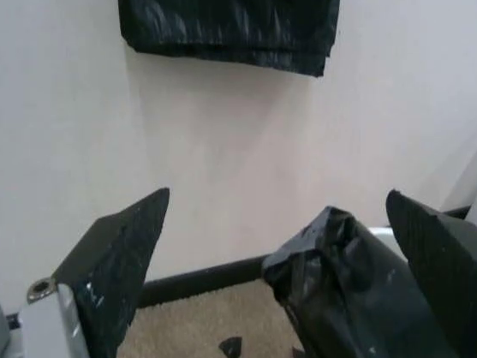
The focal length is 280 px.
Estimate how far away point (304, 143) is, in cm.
58.4
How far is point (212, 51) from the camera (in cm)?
38.8
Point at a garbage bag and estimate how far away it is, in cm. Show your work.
Pixel: (282, 30)
Endpoints: (122, 33), (335, 33)
Size in pixels = 335 - 122 = 213 px
Physical size ≈ 29.8 cm
Distance from the camera = focal length * physical size / size in pixels = 280 * 29.8 / 213 = 39.2 cm
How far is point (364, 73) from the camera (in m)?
0.56
